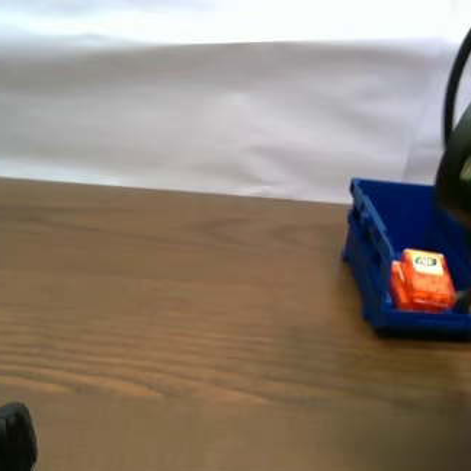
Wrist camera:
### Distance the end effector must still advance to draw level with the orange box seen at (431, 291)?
273 millimetres

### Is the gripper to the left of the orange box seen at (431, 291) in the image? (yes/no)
yes

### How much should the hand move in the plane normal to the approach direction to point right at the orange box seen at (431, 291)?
right by 130 millimetres, down by 119 millimetres

